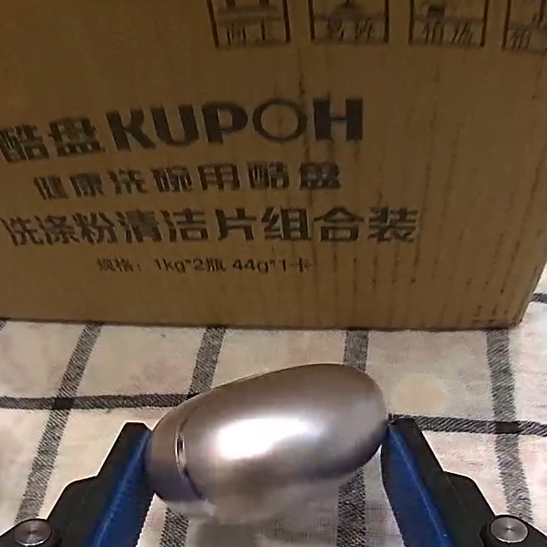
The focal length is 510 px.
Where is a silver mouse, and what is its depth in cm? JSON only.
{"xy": [248, 449], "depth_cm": 10.1}
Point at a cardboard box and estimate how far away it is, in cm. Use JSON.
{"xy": [293, 89], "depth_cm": 11.0}
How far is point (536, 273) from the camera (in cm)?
14.8
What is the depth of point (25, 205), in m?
0.149
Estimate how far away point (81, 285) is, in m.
0.179
